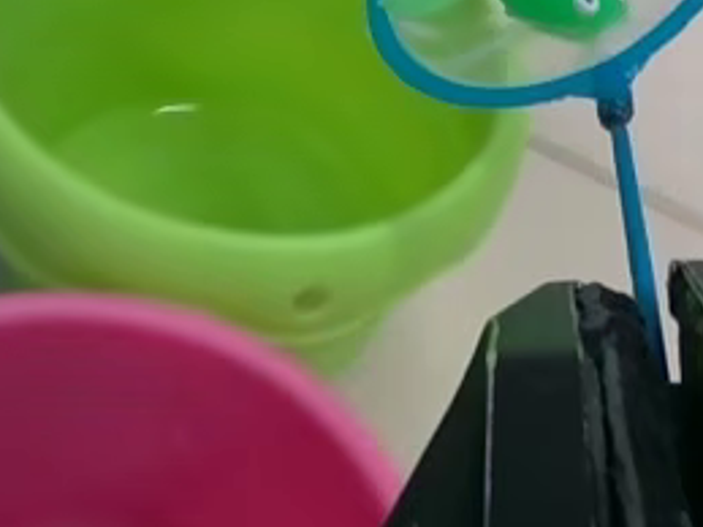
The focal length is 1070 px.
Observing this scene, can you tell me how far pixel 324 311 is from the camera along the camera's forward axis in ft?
0.652

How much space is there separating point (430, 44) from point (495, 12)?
0.016 m

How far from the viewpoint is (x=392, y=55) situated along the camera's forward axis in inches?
7.91

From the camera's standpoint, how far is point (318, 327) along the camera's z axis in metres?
0.203

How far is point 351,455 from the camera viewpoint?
0.177 metres

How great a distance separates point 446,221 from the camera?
200 millimetres

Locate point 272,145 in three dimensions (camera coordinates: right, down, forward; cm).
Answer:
(-1.9, -3.1, 28.3)

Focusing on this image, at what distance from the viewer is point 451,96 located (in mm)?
196

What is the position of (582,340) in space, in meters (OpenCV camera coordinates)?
(0.017, 0.006, 0.076)

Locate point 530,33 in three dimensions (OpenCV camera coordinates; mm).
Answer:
(31, -40, 182)

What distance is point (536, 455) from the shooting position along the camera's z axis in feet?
0.213

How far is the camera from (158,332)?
0.183 meters

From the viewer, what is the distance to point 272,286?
19.1 centimetres
